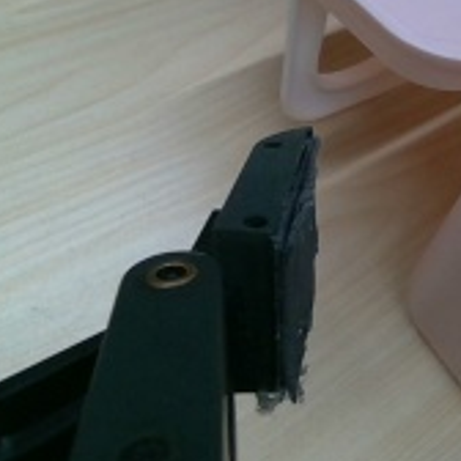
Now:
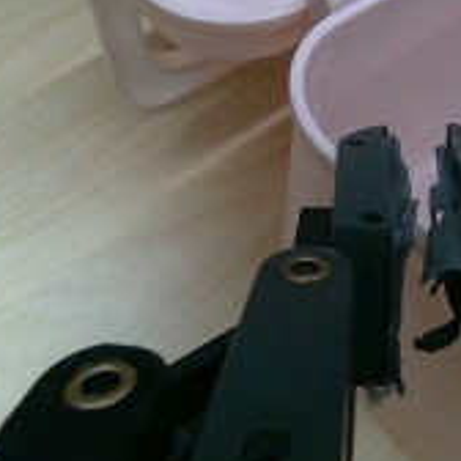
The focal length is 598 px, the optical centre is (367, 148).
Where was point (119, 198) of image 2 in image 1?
hidden
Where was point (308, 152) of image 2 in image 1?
out of view
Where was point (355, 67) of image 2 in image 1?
out of view
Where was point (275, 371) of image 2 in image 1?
on the gripper
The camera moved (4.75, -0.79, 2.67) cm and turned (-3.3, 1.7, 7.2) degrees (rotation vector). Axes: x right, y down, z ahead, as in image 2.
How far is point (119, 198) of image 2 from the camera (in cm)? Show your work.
In image 1: hidden, so can't triangulate
Depth ≈ 23.7 cm
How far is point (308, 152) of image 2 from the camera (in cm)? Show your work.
In image 1: out of view, so can't triangulate
Depth ≈ 10.6 cm
